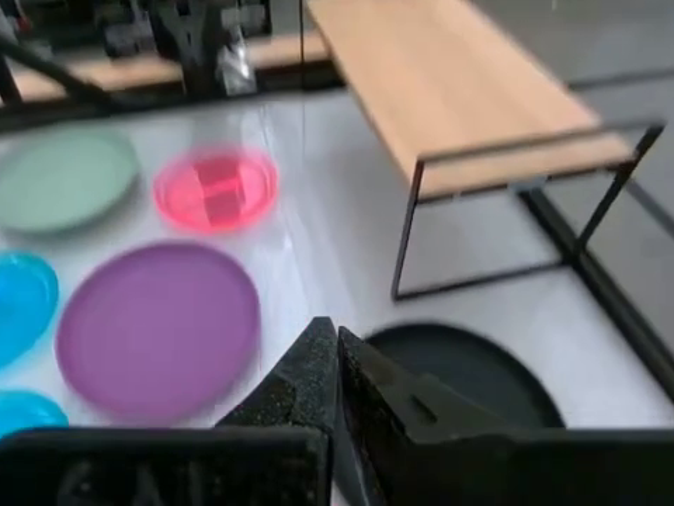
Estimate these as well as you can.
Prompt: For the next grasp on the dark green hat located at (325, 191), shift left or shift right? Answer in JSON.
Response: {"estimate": null}

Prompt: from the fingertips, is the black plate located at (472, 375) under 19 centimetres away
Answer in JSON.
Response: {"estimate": false}

